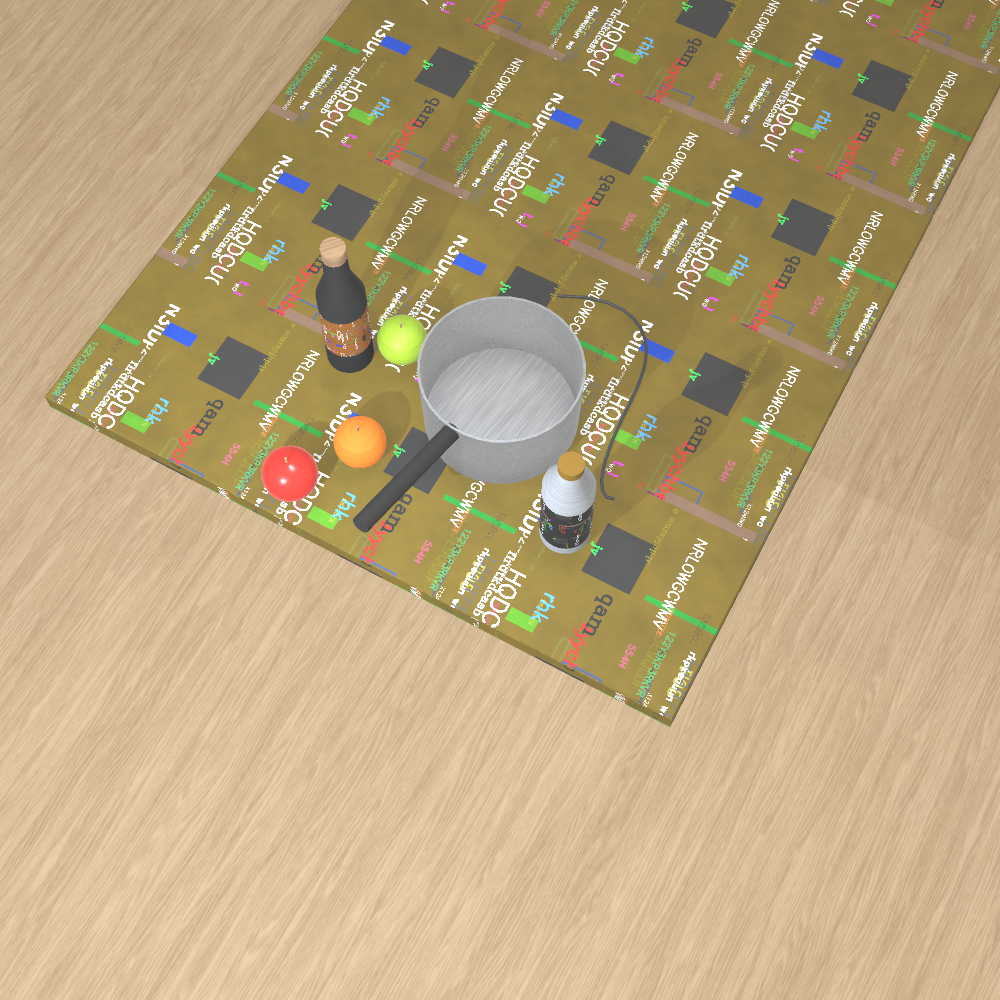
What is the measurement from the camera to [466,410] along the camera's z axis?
1887mm

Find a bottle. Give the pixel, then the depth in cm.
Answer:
[567, 504], 169.1 cm

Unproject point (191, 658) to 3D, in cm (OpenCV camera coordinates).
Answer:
(-54.7, 28.1, 267.7)

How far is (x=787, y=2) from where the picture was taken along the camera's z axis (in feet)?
7.151

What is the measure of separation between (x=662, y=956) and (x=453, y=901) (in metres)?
0.353

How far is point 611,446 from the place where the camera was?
1.866 m

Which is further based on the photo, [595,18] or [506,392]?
[595,18]

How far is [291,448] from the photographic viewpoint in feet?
5.917

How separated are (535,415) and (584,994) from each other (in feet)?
3.483

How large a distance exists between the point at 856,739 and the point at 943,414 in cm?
68.2

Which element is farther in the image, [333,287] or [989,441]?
[989,441]

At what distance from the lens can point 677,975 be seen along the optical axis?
8.030 feet

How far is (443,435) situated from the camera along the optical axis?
1.744m

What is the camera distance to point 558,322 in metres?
1.822

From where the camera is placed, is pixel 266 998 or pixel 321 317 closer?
pixel 321 317

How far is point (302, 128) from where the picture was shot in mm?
2080

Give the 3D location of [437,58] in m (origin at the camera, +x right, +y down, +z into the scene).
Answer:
(-0.088, -0.624, 2.134)

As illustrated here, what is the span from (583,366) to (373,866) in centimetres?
110.9
